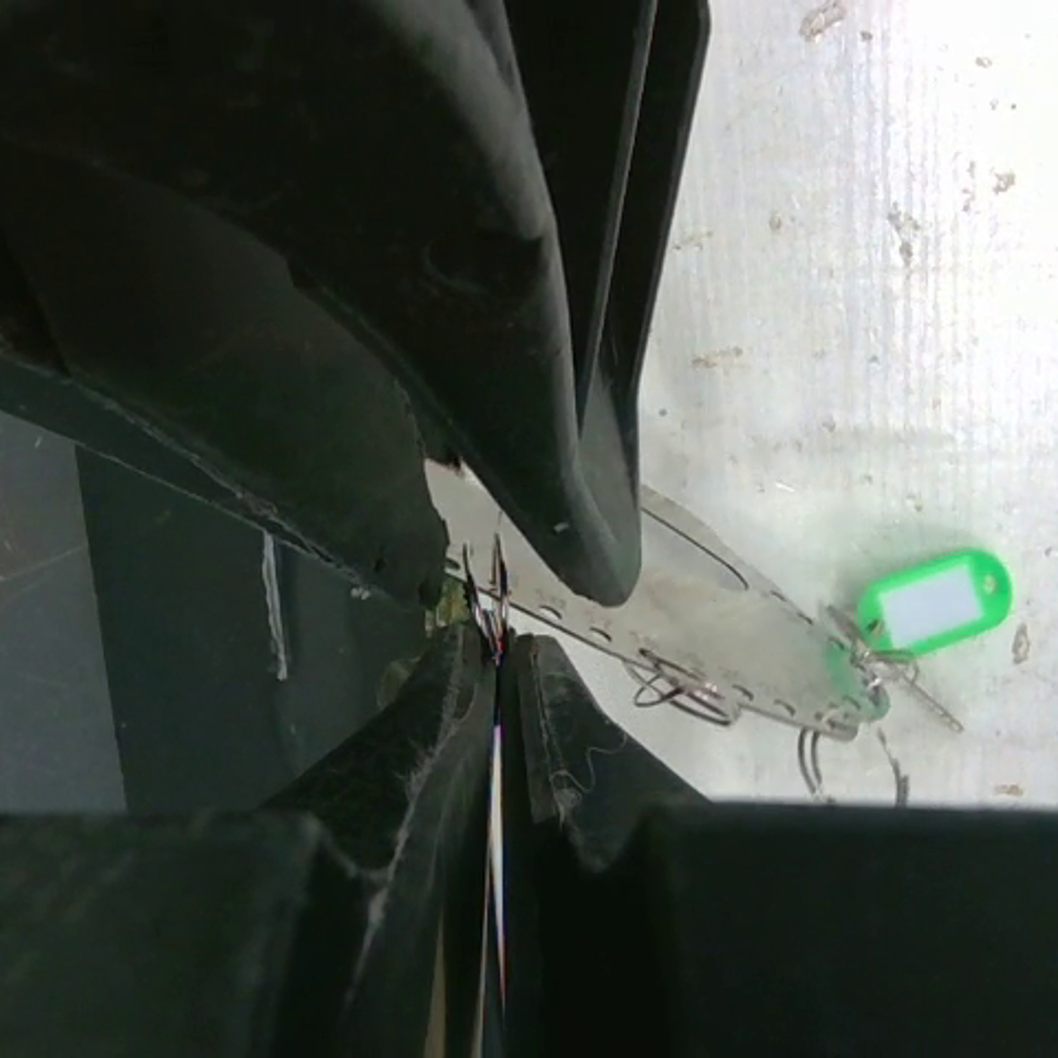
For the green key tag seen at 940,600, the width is 1.0 inches.
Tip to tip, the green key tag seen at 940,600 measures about 1.6 inches.
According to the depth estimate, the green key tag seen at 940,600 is 10.3 inches from the camera.
